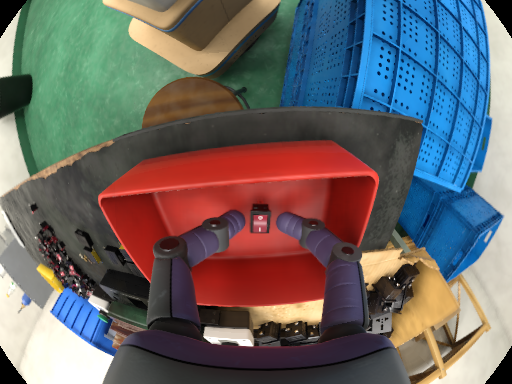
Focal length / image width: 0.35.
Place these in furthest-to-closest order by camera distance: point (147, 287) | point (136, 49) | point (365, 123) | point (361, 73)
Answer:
point (136, 49), point (147, 287), point (361, 73), point (365, 123)

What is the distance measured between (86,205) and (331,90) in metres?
0.398

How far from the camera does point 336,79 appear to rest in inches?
9.04

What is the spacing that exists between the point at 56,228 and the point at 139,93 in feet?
2.710

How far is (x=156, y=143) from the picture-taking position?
0.410 feet

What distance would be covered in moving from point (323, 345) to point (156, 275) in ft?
0.224

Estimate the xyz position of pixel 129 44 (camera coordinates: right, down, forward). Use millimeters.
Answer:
(-684, -798, 562)

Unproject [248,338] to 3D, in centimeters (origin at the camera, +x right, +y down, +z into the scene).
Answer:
(-1.1, 21.2, 20.0)

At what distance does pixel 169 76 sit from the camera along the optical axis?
0.689 m

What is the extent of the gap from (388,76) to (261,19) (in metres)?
0.566

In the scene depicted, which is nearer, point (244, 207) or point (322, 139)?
point (322, 139)

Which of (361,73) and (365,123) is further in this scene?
(361,73)

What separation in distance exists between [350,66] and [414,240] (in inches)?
50.50

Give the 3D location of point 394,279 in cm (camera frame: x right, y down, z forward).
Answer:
(22.9, 14.5, 21.0)

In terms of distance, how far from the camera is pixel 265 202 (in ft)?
0.483

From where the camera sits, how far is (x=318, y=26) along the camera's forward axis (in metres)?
0.286

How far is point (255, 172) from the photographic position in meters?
0.078

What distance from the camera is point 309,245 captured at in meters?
0.105

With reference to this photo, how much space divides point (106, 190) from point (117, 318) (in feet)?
1.011

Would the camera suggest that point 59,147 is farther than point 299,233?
Yes

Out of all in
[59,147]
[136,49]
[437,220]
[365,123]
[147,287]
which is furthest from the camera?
[59,147]

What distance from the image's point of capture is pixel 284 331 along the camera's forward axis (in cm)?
30.6

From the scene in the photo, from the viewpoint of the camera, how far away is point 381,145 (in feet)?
0.403
